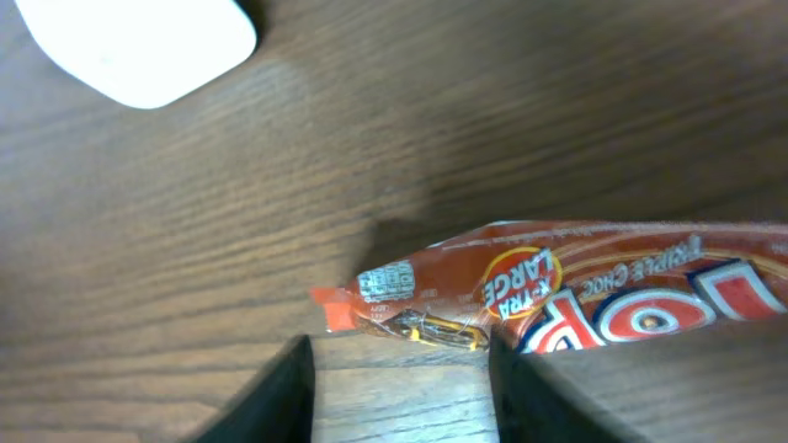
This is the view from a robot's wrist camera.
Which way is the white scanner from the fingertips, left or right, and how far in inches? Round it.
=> left 5
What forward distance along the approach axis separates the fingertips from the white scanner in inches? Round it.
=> 5
